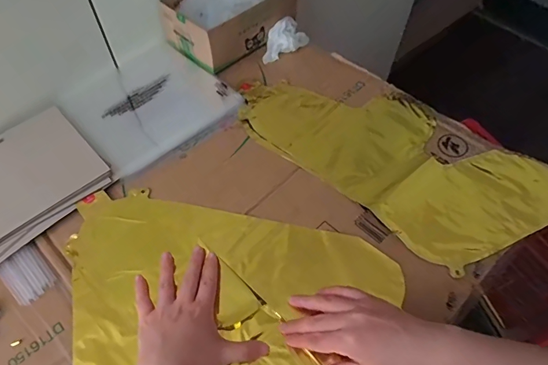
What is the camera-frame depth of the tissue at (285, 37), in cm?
60.0
